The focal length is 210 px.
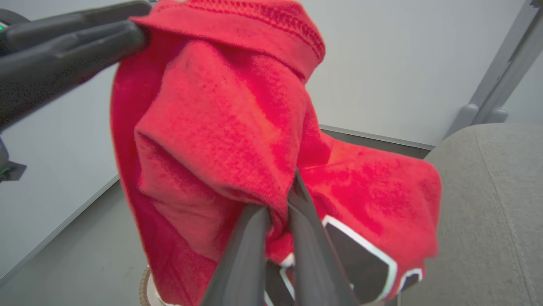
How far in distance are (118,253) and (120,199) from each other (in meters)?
0.183

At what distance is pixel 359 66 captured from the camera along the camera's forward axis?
562 mm

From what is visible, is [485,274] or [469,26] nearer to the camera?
[485,274]

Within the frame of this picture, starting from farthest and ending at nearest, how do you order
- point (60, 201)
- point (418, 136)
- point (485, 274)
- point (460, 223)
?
point (418, 136) → point (60, 201) → point (460, 223) → point (485, 274)

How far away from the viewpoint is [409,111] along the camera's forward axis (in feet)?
1.895

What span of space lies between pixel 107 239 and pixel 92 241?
40mm

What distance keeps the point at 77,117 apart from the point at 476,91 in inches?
38.48

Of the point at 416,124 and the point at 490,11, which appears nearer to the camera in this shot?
the point at 490,11

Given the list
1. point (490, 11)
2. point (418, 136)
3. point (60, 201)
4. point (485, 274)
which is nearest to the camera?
point (485, 274)

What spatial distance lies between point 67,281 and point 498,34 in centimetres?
109.8

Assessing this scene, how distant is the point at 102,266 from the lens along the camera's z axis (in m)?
0.480

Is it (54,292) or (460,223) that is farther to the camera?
(54,292)

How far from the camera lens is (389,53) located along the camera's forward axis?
514 millimetres

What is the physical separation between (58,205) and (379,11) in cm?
91.0

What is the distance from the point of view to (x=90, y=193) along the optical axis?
56.2 cm

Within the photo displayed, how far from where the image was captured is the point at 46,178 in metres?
0.465

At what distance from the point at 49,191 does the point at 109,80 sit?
1.011 feet

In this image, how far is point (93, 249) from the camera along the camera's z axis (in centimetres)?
51.2

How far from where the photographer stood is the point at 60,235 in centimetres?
54.0

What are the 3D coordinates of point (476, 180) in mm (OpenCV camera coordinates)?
(263, 37, 255)

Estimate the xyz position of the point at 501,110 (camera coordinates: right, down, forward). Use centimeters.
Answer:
(55.9, -9.9, 47.6)

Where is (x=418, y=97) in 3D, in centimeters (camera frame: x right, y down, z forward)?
(39.7, -14.6, 54.7)

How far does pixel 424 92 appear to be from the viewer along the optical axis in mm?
535
